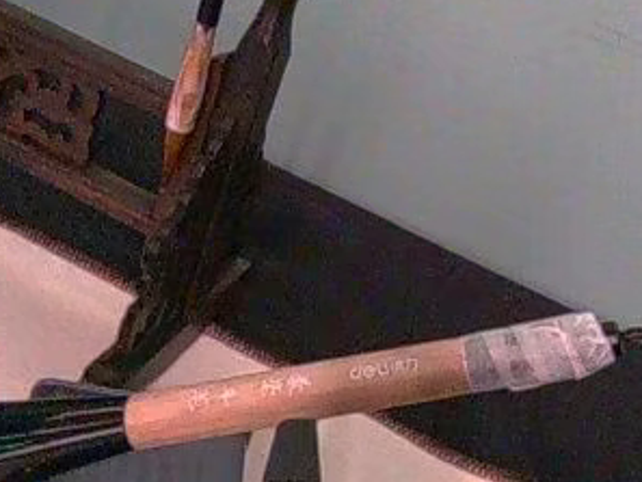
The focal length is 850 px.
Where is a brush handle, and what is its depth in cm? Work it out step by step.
Position in the image: (530, 355)
Edges: (127, 428), (607, 340)
Apparent size = sqrt((607 - 127)^2 + (428 - 340)^2) = 488 px
Real size: about 11.2 cm
Distance = focal length * real size / apparent size = 850 * 11.2 / 488 = 19.5 cm
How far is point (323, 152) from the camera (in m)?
0.487
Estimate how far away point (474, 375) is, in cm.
19.2
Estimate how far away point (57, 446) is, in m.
0.196
